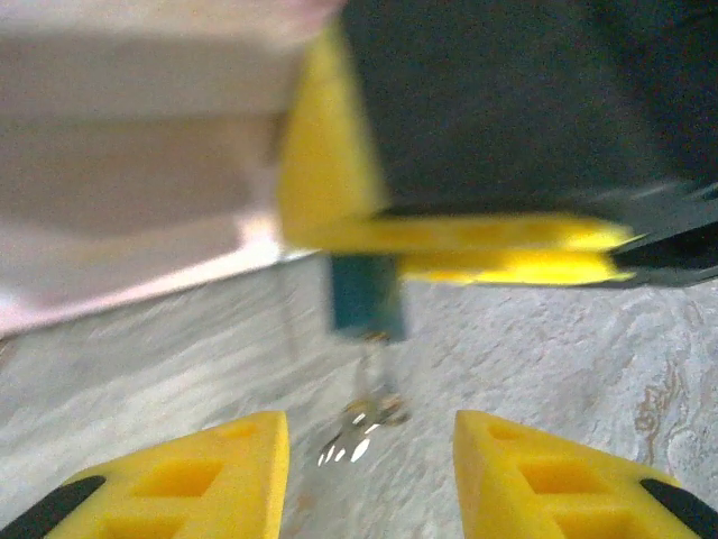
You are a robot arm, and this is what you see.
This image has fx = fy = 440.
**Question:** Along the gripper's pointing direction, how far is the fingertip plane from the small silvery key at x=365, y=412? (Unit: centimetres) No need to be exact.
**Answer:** 4 cm

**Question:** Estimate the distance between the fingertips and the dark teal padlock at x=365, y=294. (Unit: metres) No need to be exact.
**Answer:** 0.03 m

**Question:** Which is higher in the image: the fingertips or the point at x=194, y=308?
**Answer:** the point at x=194, y=308

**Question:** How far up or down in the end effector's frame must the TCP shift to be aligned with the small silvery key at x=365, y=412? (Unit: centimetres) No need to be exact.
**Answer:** 3 cm down

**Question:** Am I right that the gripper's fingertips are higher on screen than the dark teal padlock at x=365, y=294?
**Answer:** no

